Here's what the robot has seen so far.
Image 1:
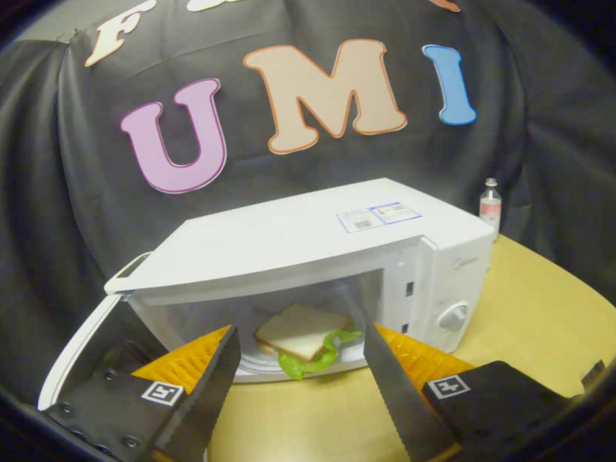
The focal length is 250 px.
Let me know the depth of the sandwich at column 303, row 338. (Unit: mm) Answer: 307
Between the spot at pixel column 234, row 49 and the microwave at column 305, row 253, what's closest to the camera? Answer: microwave at column 305, row 253
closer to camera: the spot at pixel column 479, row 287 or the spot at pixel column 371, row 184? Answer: spot at pixel column 479, row 287
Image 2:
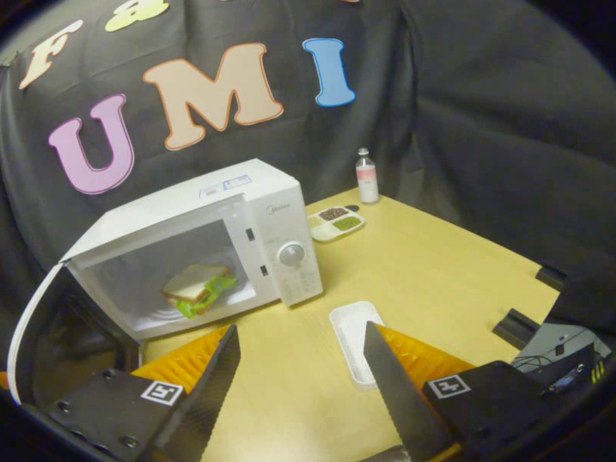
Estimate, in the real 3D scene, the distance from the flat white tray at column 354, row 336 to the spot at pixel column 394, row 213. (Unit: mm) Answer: 435
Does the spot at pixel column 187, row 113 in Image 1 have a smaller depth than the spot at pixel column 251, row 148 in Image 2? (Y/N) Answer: Y
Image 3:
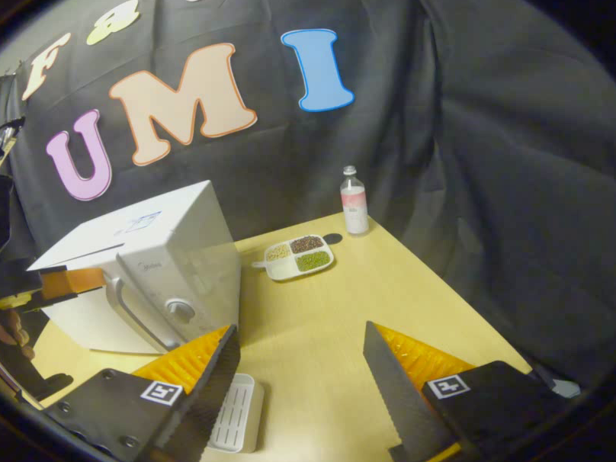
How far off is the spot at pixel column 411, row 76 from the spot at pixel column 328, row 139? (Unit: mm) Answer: 367
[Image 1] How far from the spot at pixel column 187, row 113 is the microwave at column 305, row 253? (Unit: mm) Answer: 503
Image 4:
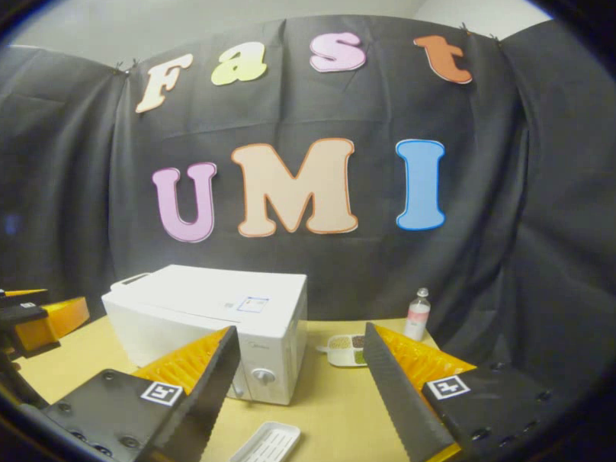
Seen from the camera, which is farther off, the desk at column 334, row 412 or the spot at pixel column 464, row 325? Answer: spot at pixel column 464, row 325
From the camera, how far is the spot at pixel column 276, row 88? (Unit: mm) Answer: 640
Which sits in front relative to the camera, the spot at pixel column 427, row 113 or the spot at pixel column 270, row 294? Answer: spot at pixel column 270, row 294
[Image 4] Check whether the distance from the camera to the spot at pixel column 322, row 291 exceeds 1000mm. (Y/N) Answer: N
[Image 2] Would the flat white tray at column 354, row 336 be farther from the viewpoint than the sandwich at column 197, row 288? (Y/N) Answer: N
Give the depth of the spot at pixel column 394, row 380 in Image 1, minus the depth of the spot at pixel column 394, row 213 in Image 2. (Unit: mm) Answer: -572
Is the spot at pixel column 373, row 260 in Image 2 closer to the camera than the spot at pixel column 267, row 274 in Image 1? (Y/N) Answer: N
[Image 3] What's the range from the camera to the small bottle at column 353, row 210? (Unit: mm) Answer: 556
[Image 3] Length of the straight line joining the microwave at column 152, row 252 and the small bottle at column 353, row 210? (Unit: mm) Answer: 432
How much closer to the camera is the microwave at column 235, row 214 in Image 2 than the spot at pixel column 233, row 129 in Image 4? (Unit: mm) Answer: 342
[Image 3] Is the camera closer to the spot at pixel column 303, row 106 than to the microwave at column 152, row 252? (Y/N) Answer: N
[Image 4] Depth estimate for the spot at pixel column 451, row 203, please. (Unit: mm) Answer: 644
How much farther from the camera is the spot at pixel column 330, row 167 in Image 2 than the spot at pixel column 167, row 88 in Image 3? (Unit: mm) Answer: 352
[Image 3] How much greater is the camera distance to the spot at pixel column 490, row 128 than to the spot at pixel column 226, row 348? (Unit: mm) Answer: 352
